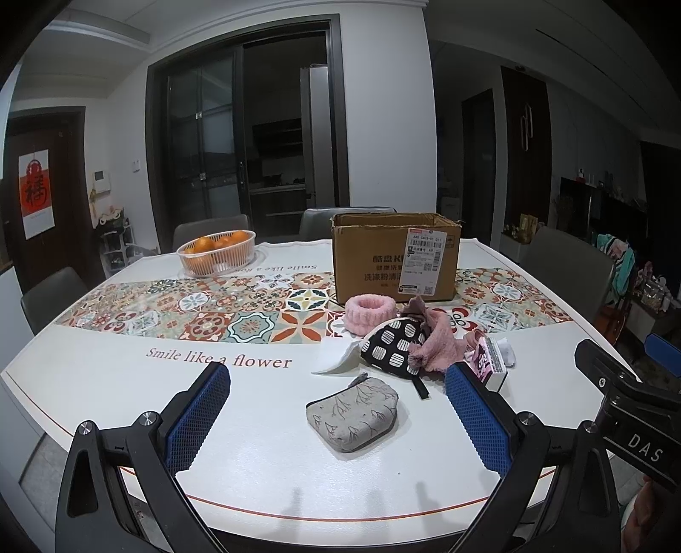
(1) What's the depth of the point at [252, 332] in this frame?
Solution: about 43 centimetres
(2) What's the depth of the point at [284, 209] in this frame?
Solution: about 348 centimetres
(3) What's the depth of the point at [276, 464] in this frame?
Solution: about 21 centimetres
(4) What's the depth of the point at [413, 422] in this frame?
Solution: about 25 centimetres
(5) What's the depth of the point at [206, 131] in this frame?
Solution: about 151 centimetres
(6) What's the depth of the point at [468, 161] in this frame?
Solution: about 304 centimetres
